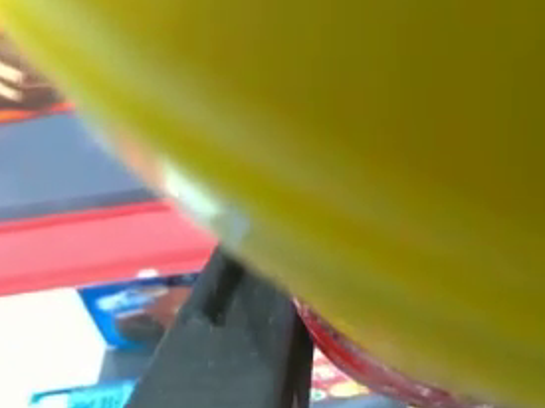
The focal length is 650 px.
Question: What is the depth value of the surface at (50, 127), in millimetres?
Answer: 397 mm.

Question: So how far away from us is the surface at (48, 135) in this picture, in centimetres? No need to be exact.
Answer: 39 cm.

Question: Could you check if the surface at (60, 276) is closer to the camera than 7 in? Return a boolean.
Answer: False

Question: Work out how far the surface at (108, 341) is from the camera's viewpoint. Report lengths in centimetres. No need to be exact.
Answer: 76 cm.

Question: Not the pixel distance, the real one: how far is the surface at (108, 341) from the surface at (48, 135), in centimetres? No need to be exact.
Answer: 41 cm.

